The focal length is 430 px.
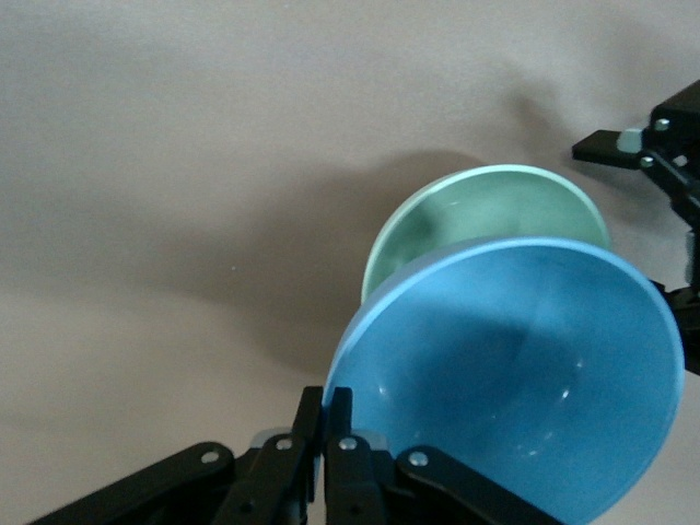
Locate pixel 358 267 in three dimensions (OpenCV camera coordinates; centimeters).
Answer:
(0.3, 0.0, 26.6)

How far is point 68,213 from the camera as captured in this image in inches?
9.32

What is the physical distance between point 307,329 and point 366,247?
67 mm

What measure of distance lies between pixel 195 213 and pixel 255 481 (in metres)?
0.181

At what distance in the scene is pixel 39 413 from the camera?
281mm

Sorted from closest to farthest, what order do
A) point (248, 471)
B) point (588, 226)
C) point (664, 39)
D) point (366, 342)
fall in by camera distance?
1. point (248, 471)
2. point (366, 342)
3. point (588, 226)
4. point (664, 39)

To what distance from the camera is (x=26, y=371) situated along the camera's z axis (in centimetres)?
26.9

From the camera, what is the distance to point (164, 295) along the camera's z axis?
26.0cm

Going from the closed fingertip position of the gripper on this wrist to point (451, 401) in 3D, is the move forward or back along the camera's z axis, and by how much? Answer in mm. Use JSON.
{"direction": "forward", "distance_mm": 34}

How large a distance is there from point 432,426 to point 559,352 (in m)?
0.066

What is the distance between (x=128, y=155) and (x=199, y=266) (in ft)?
0.236

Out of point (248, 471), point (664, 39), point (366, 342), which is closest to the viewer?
point (248, 471)

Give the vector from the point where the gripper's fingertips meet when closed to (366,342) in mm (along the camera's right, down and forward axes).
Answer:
(16, -30, 16)

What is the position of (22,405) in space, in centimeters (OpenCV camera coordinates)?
(-21.9, 9.1, 27.8)

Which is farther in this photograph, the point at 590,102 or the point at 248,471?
the point at 590,102

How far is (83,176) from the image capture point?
23.0 centimetres

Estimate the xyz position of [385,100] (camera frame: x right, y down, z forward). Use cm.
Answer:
(1.8, -9.2, 23.2)

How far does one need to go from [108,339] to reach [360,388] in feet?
0.588

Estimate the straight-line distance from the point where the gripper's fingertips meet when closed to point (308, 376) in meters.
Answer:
0.128

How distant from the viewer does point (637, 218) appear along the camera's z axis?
27.1cm

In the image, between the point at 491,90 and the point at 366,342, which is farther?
the point at 491,90

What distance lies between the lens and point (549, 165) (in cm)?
25.3

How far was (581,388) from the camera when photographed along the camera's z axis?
0.590 ft

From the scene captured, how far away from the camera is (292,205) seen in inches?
9.75

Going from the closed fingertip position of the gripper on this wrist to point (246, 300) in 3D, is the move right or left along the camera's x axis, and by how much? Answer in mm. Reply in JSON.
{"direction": "left", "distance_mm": 57}

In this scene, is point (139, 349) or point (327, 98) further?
point (139, 349)

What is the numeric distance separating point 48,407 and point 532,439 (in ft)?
0.978
